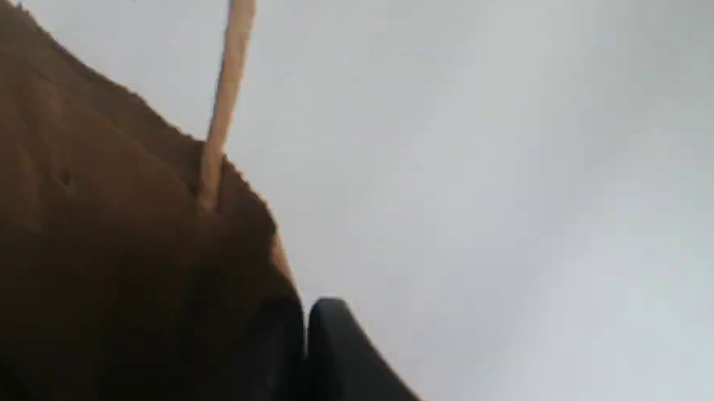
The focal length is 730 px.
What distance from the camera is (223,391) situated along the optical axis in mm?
85

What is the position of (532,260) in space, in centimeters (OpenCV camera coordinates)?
(7.1, 2.4, 30.3)

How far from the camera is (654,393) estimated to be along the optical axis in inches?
11.18

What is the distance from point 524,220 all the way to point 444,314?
0.166ft

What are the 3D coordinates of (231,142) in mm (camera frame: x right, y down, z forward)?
(-60, -28, 341)

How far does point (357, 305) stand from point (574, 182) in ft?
0.338

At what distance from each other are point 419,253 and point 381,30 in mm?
105

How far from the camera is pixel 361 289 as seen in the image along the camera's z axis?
0.314 meters

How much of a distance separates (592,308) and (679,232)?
4.4 centimetres

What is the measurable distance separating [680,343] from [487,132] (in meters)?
0.110

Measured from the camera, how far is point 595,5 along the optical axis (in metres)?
0.320

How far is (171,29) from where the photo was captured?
1.171 feet

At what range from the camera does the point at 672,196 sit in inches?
11.68

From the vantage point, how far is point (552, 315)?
11.69 inches

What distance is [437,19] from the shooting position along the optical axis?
0.333 meters

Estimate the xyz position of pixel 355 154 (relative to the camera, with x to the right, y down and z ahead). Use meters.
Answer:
(-0.001, -0.021, 0.327)

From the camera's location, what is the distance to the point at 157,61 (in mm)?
355

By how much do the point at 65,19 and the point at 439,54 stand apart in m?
0.195
